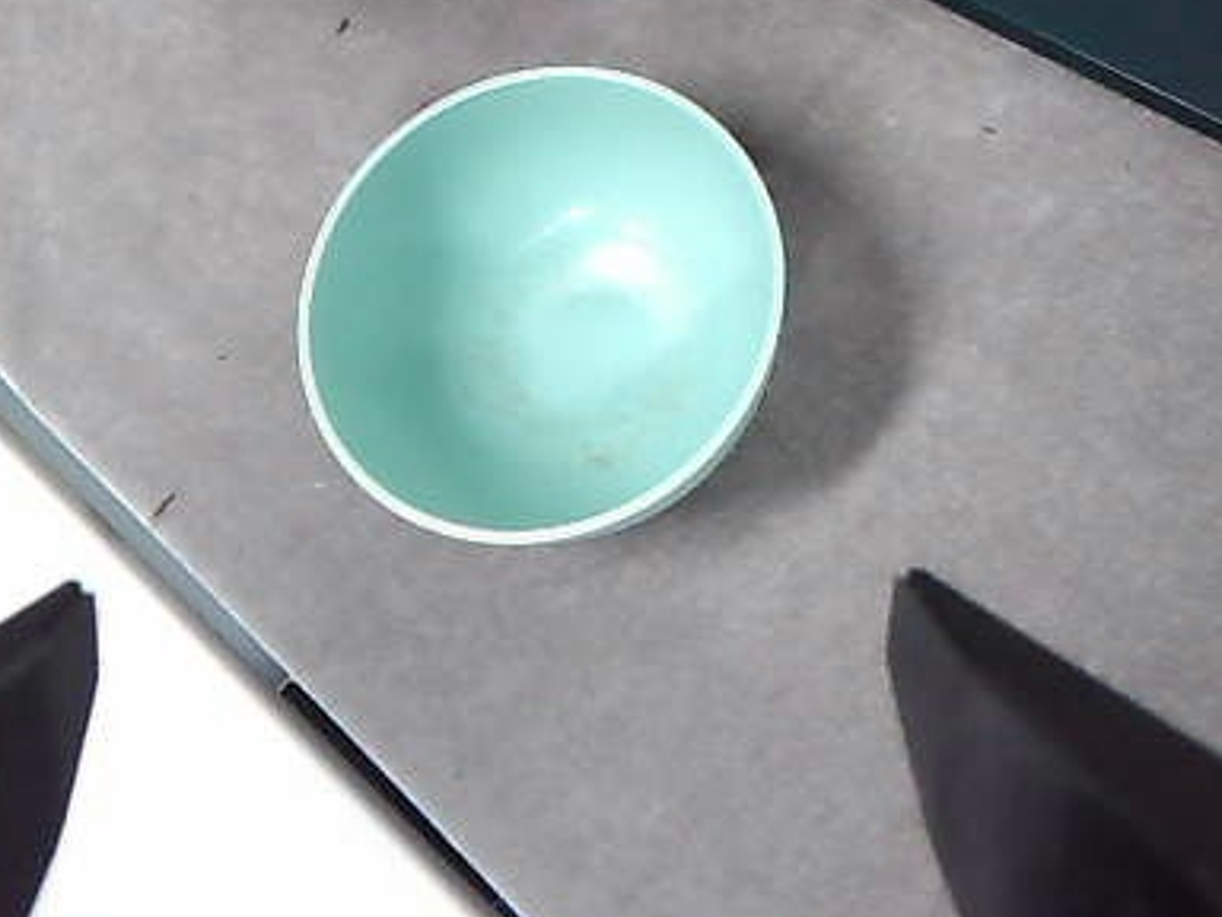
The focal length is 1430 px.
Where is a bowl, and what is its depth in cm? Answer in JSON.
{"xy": [542, 300], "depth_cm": 39.2}
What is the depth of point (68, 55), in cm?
48.4
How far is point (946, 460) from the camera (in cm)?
34.8
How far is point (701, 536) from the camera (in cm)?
36.1
